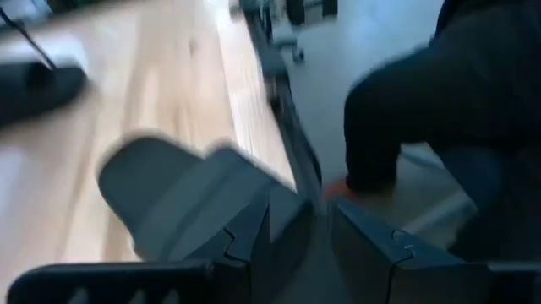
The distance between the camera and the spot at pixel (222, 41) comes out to 43 cm.
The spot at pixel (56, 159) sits 34 cm from the camera.
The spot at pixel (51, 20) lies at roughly 60 cm from the camera.
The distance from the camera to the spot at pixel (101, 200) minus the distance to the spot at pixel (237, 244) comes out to 22 cm.
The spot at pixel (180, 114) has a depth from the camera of 35 cm.
